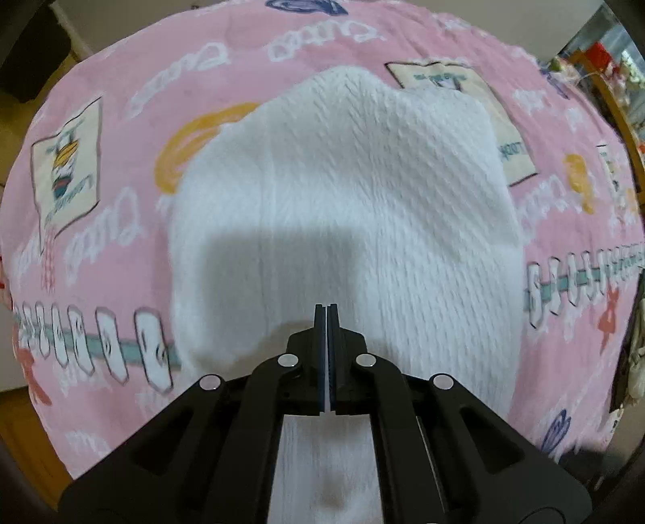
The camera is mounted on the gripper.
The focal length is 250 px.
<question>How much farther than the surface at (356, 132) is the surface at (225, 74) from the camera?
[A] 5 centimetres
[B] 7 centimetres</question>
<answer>B</answer>
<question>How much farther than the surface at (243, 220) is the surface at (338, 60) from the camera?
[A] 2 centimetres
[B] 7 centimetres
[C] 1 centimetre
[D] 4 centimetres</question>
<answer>B</answer>
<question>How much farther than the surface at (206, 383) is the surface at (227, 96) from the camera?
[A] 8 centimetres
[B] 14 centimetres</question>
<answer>B</answer>
